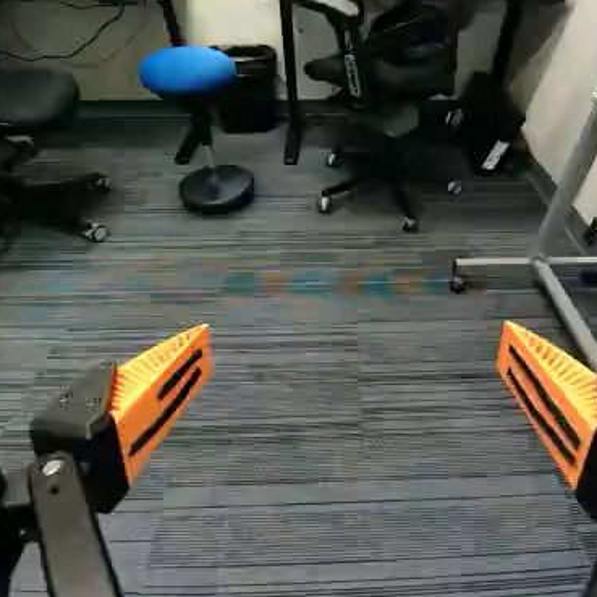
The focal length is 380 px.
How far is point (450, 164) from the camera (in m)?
1.97
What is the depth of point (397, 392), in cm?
103.9
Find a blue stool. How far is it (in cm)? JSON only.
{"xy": [186, 75], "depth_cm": 123.6}
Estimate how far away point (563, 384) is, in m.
0.13
